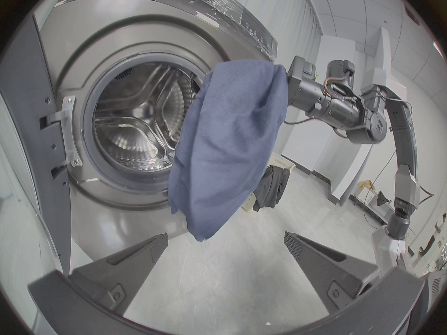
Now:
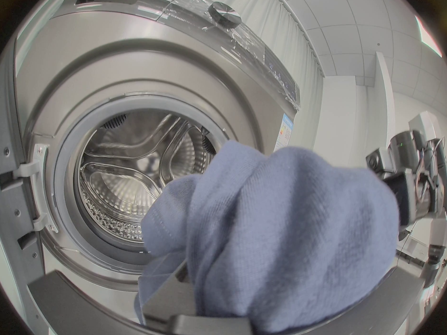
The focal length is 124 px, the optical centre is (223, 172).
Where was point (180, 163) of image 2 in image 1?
[170, 111]
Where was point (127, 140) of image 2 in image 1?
[121, 94]
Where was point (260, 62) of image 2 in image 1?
[237, 23]
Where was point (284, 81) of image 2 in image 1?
[259, 36]
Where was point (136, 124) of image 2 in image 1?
[129, 79]
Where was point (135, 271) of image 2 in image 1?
[143, 191]
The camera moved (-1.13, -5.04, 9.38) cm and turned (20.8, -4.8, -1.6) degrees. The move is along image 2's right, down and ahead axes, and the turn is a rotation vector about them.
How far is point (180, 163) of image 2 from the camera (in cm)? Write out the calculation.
Match in image 1: (170, 111)
Lens distortion: too large to triangulate
Estimated depth ~ 47.4 cm
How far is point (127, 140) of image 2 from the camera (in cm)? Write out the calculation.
Match in image 1: (121, 94)
Lens distortion: too large to triangulate
Estimated depth ~ 33.8 cm
